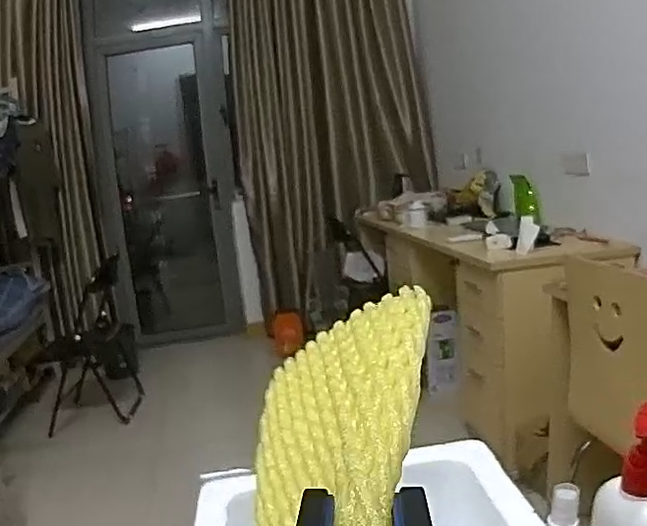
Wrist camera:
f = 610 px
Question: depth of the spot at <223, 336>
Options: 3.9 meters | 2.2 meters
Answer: 3.9 meters

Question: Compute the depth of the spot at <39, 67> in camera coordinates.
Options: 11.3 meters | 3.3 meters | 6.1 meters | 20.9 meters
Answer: 3.3 meters

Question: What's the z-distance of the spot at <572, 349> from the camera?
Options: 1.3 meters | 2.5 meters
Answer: 1.3 meters

